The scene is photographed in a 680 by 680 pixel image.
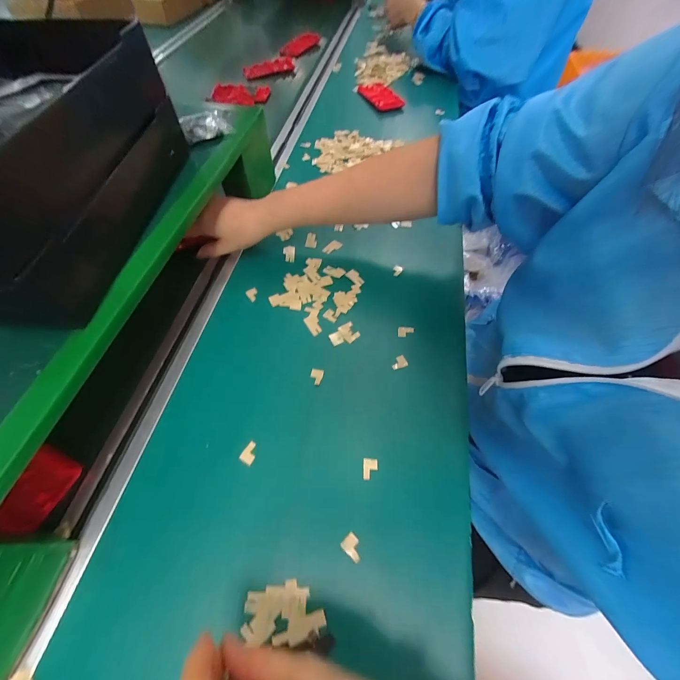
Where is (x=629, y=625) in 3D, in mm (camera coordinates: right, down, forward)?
(163, 161, 174)

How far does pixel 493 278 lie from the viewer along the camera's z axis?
2.335 ft

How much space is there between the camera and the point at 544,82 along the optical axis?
28.95 inches

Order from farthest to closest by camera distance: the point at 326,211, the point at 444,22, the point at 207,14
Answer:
the point at 207,14, the point at 444,22, the point at 326,211

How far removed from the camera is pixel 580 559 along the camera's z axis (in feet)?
0.687

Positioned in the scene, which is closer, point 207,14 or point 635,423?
point 635,423

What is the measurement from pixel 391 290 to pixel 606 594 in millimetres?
328

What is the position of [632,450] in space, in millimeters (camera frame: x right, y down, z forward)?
(190, 72, 200)

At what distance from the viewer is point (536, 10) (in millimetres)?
613

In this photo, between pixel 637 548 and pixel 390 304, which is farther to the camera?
pixel 390 304

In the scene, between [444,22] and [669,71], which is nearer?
[669,71]

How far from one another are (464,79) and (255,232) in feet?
2.097

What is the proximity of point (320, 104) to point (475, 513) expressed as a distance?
0.760 meters

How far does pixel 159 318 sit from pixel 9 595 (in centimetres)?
25.8

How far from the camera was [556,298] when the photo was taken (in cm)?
25.5

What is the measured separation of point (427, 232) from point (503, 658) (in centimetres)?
101.4

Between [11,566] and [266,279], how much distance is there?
32.6cm

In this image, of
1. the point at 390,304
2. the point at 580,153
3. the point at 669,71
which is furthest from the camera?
the point at 390,304

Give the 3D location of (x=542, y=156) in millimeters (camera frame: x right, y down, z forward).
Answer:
(163, -148, 248)

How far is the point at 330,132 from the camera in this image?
2.059 ft

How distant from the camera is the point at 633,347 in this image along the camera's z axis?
0.655 feet

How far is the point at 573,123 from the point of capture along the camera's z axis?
0.758ft

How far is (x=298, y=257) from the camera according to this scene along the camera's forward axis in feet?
1.377
